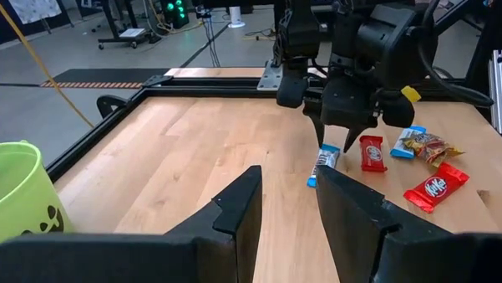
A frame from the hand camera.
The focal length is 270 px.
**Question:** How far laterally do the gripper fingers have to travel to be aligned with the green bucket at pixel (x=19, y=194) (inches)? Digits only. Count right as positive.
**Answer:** -9.9

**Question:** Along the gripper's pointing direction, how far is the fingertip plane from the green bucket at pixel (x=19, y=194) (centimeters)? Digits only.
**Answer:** 13.1

